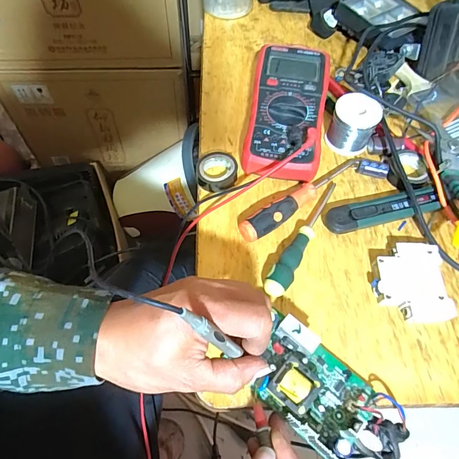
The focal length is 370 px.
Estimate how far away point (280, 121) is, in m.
0.423
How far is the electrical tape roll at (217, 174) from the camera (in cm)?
43.1
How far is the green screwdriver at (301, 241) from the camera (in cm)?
38.6
